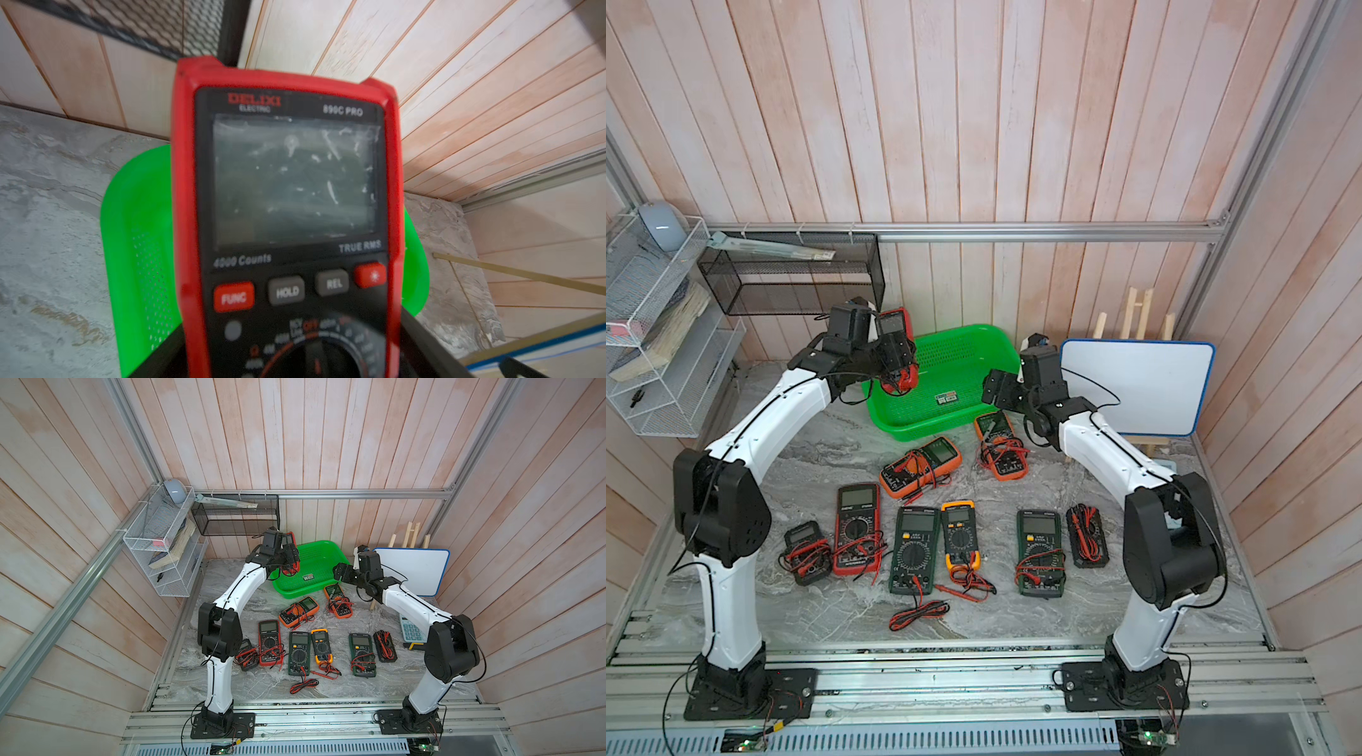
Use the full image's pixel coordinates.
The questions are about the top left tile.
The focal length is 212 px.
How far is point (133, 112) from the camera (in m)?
0.281
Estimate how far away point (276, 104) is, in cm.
6.4
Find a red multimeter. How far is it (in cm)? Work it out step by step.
Pixel: (288, 196)
Edges: (173, 217), (403, 217)
Size in the image = 403 - 173 = 230 px
Actual size ≈ 7.1 cm
Depth = focal length · actual size / size in the image = 212 · 7.1 / 230 = 6.5 cm
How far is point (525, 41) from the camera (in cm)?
23.7
